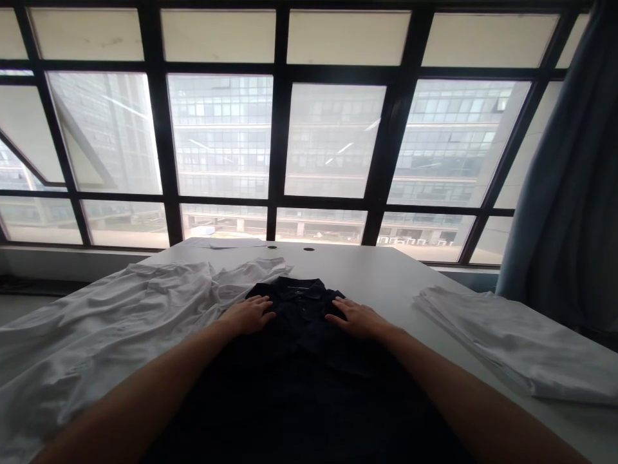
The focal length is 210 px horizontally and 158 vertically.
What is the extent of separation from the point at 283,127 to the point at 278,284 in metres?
1.452

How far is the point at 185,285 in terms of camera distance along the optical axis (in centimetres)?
56.8

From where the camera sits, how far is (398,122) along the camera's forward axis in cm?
157.2

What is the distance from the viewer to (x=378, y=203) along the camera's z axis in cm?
172.6

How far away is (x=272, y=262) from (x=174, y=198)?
1.278 meters

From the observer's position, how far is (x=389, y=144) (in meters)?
1.579

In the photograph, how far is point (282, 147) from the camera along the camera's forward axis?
1.469 metres

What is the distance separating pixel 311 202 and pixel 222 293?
47.56 inches

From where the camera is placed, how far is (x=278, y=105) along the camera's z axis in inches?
55.44

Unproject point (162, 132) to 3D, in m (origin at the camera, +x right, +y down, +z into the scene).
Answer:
(-1.025, -0.927, 1.326)

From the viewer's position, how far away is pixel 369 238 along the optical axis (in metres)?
1.859

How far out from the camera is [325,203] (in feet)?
5.338

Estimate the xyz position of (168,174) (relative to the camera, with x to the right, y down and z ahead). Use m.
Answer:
(-1.061, -0.578, 1.431)

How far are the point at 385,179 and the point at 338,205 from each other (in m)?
0.449

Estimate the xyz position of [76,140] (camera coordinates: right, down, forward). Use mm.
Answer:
(-1977, -1036, 1504)

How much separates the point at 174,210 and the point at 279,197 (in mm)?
911

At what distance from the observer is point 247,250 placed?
41.45 inches
